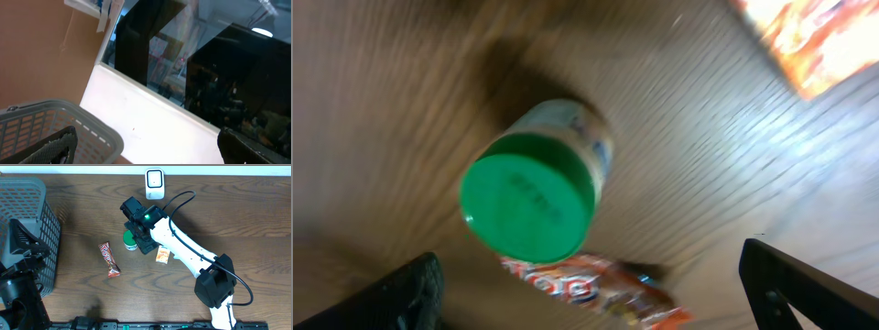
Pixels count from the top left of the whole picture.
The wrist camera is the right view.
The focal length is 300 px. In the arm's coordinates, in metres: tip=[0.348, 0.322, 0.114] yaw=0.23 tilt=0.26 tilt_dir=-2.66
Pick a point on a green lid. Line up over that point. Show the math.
Green lid: pixel (529, 198)
Going straight down, the gripper lands at: (631, 132)
Error right in the picture ≈ -0.034 m
Error up in the picture ≈ -0.002 m
Picture right, in the arm's axes = (cos(yaw), sin(yaw)) = (cos(0.23), sin(0.23)) = (0.974, 0.228)
Picture up, in the arm's axes = (-sin(yaw), cos(yaw)) = (-0.228, 0.974)
Move = error right × picture right + error up × picture up = -0.034 × (0.974, 0.228) + (-0.002) × (-0.228, 0.974) = (-0.033, -0.010) m
New position = tip + move = (0.348, 0.322) + (-0.033, -0.010) = (0.315, 0.312) m
Length of the move = √((-0.033)² + (-0.010)²) = 0.034 m
Lined up to begin with (within 0.02 m)? 0.034 ≥ 0.02, so no
